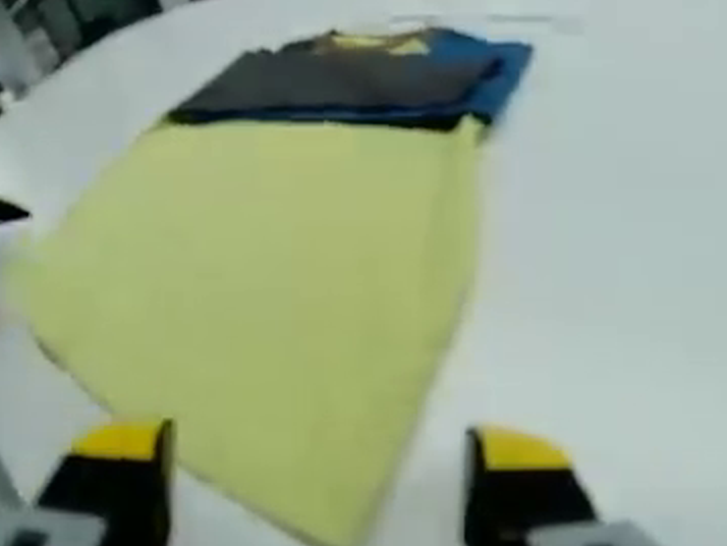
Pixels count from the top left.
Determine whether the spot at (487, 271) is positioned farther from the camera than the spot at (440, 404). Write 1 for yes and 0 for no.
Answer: 1
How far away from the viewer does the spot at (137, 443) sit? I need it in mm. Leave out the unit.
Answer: 90
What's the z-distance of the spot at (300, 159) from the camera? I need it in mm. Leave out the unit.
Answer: 277
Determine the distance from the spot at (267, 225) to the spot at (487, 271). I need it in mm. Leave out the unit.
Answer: 127
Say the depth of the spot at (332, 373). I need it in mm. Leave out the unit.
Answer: 173
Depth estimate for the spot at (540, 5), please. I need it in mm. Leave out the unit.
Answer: 412
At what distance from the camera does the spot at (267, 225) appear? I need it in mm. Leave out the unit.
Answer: 242
